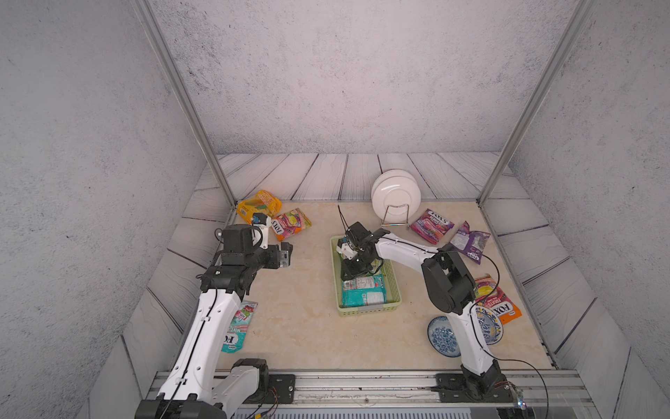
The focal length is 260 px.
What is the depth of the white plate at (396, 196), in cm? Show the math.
Endpoints: (371, 196), (421, 196)
Physical size ≈ 19.9 cm
Size in pixels = 421 - 371 = 50 px
Depth = focal length × physical size / size in pixels = 260 × 19.9 / 50 = 103.5 cm
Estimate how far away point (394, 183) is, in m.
1.05
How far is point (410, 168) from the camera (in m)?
1.13
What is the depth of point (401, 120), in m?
0.97
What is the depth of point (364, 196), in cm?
125.6
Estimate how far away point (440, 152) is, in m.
1.07
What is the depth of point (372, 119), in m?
0.97
